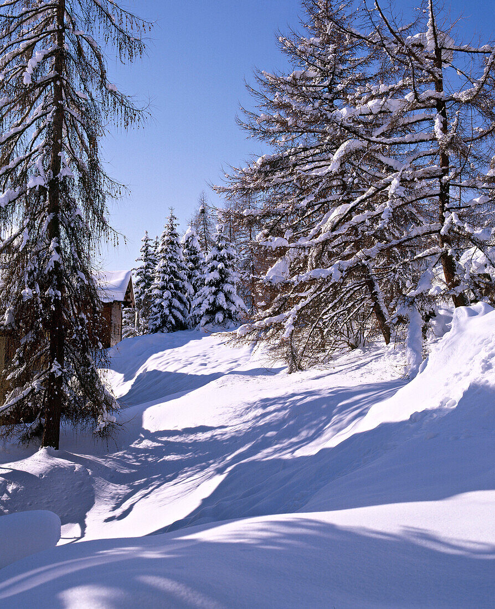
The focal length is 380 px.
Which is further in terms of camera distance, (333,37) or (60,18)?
(333,37)

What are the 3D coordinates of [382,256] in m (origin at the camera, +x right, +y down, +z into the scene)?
(2.90, -1.03, 8.23)

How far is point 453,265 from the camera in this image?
7250mm

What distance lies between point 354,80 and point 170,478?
428 inches

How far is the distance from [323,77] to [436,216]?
17.0ft

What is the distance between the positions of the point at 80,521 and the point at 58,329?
11.7ft

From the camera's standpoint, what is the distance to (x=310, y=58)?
1083cm

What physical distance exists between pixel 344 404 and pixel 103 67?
28.0ft

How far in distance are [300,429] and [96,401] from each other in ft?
14.1

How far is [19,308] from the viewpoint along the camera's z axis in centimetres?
739

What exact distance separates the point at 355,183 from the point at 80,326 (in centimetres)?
737

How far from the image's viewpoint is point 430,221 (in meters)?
9.96

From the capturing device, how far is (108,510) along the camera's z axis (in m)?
6.09

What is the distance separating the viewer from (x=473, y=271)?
6.95 meters

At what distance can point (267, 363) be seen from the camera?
13.1m

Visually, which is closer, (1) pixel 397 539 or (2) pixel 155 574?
(2) pixel 155 574

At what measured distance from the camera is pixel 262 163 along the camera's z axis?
33.9 feet

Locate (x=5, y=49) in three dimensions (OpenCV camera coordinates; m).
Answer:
(-4.83, -5.10, 7.65)

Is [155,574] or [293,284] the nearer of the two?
[155,574]

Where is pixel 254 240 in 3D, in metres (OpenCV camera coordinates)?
(0.20, -1.72, 10.30)

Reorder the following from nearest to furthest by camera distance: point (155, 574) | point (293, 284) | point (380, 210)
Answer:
1. point (155, 574)
2. point (380, 210)
3. point (293, 284)

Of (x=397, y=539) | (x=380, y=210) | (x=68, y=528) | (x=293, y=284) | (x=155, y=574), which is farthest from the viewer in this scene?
(x=293, y=284)

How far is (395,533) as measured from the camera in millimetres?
2066
